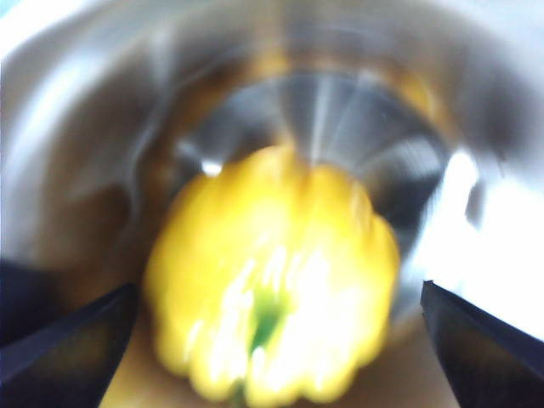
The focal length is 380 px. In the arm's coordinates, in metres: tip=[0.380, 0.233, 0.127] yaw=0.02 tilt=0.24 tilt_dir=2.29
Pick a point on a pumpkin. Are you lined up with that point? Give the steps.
Pumpkin: pixel (272, 314)
Where the gripper would land: (281, 294)
Gap right in the image: about 0.000 m
Gap up in the image: about 0.002 m
Image right, in the arm's axes = (cos(yaw), sin(yaw)) = (cos(0.02), sin(0.02)) = (1.000, 0.020)
Image up, in the arm's axes = (-sin(yaw), cos(yaw)) = (-0.020, 1.000)
Move = gap right * image right + gap up * image up = 0.000 * (1.000, 0.020) + 0.002 * (-0.020, 1.000) = (0.000, 0.002) m
Goal = tip + move = (0.380, 0.233) + (0.000, 0.002) = (0.380, 0.235) m
Distance to move = sqrt(0.000^2 + 0.002^2) = 0.002 m
Lined up (within 0.02 m)? 0.002 < 0.02, so yes
